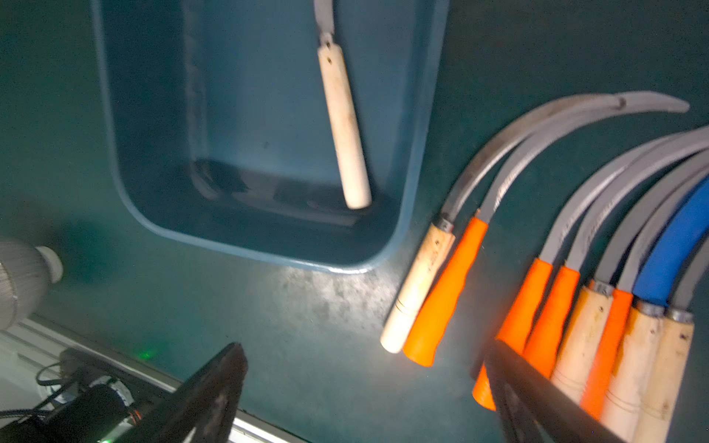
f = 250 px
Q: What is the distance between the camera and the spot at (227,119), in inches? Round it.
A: 10 in
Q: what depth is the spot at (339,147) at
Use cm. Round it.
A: 21 cm
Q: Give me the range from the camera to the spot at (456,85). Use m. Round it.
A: 0.21 m
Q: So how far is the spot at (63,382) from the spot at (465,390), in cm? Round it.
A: 53 cm
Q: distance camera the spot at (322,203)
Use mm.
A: 251 mm
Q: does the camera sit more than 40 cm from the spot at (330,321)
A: no
